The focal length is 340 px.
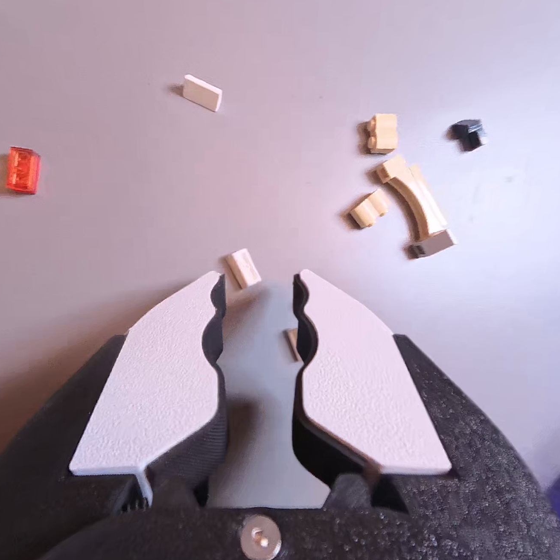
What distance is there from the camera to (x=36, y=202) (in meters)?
0.14

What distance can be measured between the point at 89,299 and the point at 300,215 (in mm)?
100

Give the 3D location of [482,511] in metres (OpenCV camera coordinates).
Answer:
(0.033, 0.038, 0.057)

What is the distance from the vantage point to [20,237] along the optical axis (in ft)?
0.45

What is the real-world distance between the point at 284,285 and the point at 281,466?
0.276 ft

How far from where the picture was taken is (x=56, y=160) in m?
0.14

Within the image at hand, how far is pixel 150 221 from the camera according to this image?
148 mm

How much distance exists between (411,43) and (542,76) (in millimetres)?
74

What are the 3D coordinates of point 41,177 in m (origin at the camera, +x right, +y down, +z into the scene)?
(-0.100, -0.042, 0.140)

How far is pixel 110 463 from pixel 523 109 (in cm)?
23.6

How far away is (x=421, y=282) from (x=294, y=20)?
137 mm

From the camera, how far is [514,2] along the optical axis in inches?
7.53

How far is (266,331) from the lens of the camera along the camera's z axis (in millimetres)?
157

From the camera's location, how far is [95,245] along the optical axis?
0.469 feet

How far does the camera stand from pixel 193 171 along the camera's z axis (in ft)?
0.50

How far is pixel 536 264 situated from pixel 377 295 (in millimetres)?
90

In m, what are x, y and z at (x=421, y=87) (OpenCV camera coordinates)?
(0.068, -0.094, 0.179)

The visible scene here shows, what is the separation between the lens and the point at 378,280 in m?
0.17
